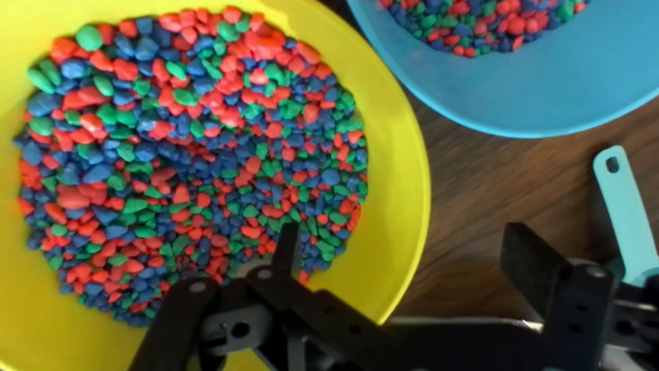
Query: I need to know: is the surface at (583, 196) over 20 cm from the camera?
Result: yep
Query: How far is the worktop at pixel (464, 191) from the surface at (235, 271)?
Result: ~14.5 cm
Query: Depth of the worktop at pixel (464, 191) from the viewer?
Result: ~23.0 cm
